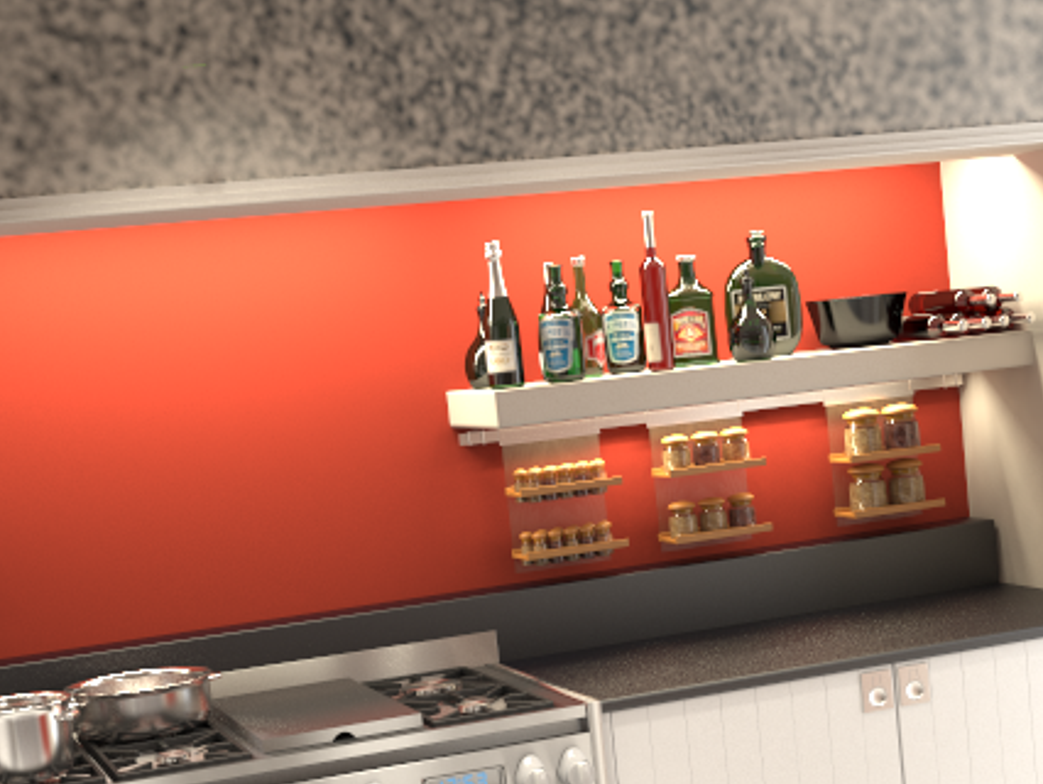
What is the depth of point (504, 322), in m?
4.827
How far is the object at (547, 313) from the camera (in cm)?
509.8
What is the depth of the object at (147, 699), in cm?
459.5
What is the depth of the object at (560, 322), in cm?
490.0
